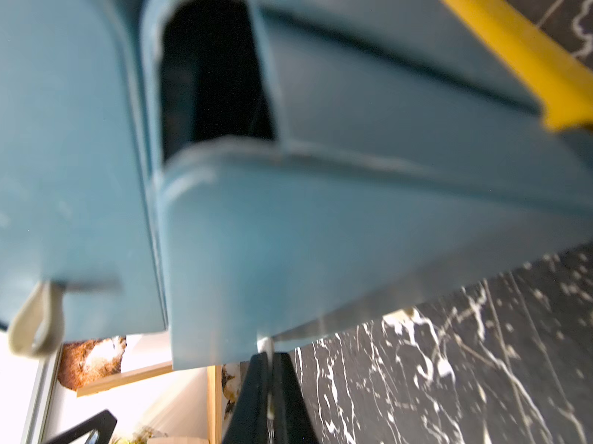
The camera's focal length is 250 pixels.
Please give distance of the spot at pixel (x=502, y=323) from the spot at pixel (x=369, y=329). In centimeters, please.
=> Looks like 9.6 cm.
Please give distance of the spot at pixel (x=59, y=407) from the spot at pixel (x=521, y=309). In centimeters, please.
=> Looks like 81.0 cm.
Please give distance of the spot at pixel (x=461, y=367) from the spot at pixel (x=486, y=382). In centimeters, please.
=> Looks like 1.2 cm.
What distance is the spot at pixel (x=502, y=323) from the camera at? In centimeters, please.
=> It's 13.2 cm away.
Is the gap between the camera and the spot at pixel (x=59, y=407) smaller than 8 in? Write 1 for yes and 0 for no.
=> 0
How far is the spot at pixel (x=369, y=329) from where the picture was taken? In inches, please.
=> Maybe 8.3 in.
